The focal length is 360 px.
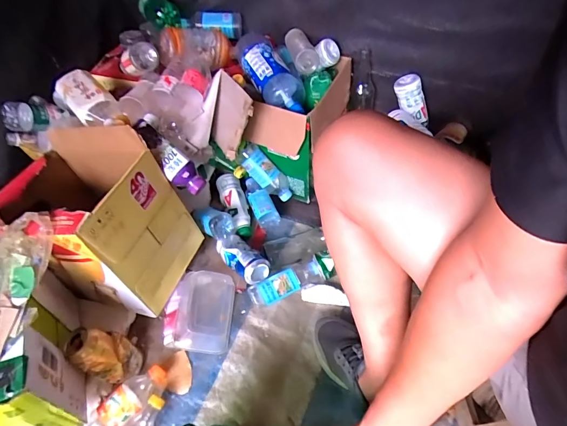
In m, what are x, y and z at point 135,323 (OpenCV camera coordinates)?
(-0.325, 0.241, 0.781)

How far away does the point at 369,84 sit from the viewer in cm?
93.0

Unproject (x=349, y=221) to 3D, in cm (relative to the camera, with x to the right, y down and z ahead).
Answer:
(8.3, 1.1, 44.7)

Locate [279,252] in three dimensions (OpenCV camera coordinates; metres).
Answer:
(-0.010, 0.095, 0.853)

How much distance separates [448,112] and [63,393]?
3.328ft

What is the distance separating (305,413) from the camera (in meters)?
0.656

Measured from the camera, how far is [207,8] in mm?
959

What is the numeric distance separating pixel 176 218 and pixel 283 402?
1.385 feet

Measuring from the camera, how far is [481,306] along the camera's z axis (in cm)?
32.2

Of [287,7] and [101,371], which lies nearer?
[101,371]

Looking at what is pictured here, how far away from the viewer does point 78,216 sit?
0.574 m

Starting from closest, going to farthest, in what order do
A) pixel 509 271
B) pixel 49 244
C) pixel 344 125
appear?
pixel 509 271
pixel 344 125
pixel 49 244

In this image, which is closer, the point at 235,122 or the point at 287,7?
the point at 235,122

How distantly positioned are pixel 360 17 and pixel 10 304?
2.883ft

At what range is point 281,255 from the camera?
0.848m

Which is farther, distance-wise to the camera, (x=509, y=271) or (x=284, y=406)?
(x=284, y=406)

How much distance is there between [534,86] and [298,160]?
556 millimetres

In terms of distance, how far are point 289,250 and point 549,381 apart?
617 millimetres

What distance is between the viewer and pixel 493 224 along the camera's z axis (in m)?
0.280

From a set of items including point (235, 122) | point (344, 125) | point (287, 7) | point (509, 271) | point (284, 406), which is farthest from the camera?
point (287, 7)

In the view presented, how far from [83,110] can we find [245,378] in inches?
25.69

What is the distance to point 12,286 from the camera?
54.5 centimetres

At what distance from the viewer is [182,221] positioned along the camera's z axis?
774 millimetres
